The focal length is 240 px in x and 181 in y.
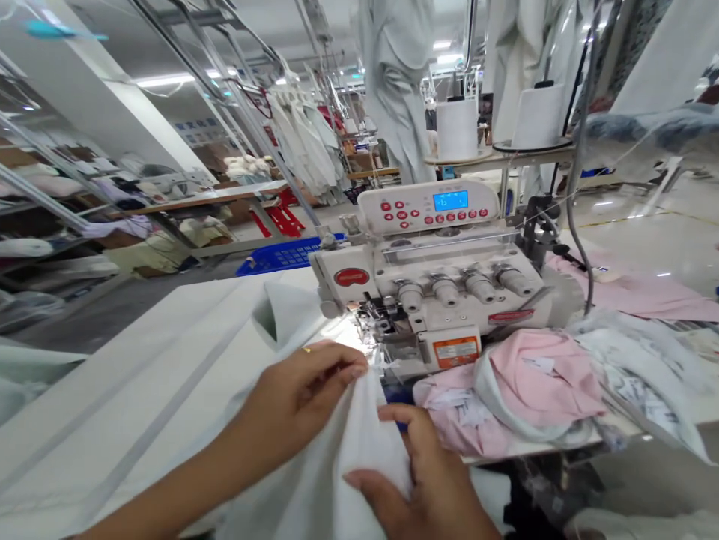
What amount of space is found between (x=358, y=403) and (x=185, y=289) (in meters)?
0.760

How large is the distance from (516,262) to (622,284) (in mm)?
345

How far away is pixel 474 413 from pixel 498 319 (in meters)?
0.133

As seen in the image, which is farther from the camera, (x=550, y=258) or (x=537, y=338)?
(x=550, y=258)

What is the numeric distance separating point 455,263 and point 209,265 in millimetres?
3489

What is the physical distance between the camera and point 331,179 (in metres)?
2.456

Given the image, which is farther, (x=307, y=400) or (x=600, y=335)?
(x=600, y=335)

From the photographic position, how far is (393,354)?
0.942ft

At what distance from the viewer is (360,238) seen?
252mm

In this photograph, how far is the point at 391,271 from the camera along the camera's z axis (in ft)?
0.796

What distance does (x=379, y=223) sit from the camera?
0.917 feet

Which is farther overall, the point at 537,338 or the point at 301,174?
the point at 301,174

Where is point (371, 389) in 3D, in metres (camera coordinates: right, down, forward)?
(0.013, 0.146, 0.226)

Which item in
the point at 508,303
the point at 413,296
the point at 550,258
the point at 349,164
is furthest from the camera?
the point at 349,164

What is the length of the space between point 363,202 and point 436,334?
20.9 cm

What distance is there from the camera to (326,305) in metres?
0.253

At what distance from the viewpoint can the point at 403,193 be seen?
0.843ft

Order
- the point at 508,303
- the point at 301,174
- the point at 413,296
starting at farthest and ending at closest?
the point at 301,174 > the point at 508,303 > the point at 413,296

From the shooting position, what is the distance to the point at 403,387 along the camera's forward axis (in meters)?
0.318

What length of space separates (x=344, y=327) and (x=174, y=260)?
352.5 centimetres

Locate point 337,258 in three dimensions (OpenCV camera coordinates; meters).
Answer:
(-0.018, -0.015, 0.233)

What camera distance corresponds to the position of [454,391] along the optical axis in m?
0.264

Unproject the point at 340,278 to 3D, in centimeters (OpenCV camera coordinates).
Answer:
(-1.6, 1.0, 24.4)
